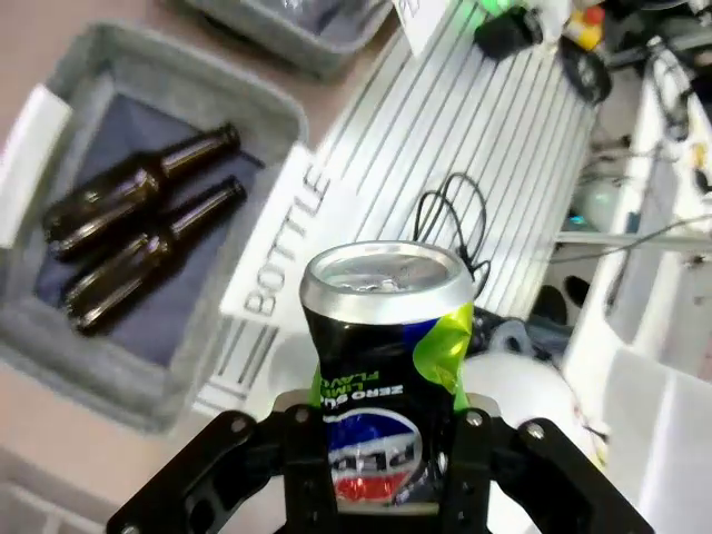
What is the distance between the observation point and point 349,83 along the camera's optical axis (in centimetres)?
45.8

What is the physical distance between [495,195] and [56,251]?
1.867 ft

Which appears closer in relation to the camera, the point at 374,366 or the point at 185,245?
the point at 374,366

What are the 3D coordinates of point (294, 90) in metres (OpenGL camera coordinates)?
(-0.061, 0.210, -0.423)

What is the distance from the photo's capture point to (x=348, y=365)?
10.6 cm

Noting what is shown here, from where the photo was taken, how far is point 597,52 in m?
0.650

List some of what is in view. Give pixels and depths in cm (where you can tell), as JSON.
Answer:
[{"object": "BOTTLE basket", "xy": [67, 335]}, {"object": "dark blue-black can", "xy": [386, 335], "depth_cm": 10.2}]

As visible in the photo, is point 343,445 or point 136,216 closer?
point 343,445

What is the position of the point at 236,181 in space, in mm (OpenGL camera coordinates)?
(-111, 93, -383)

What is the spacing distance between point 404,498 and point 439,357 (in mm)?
45

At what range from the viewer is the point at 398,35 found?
1.609 ft

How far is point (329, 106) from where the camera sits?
44.6 centimetres

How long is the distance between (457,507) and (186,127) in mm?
398

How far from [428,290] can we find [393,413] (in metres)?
0.034

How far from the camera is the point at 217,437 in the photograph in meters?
0.096

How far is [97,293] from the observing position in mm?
318

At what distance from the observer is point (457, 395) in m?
0.109

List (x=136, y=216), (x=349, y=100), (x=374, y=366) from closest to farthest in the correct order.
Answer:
(x=374, y=366)
(x=136, y=216)
(x=349, y=100)
